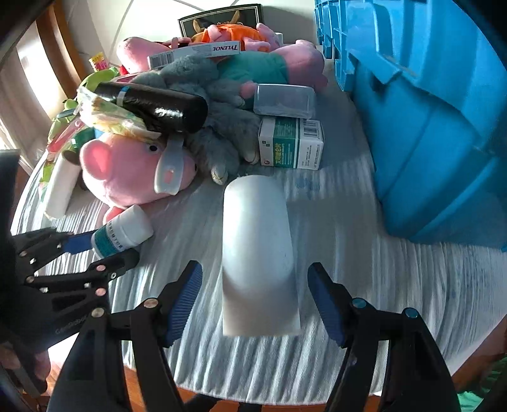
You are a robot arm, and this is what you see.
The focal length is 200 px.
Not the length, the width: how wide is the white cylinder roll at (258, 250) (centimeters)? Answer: 4.1 centimeters
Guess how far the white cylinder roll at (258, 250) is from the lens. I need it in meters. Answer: 0.102 meters
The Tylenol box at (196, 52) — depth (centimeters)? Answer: 14.8 centimeters
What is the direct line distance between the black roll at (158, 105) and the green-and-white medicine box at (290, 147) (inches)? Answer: 4.3 inches
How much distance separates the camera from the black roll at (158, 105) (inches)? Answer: 4.5 inches
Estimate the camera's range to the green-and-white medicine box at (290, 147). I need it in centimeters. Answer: 15.4 centimeters
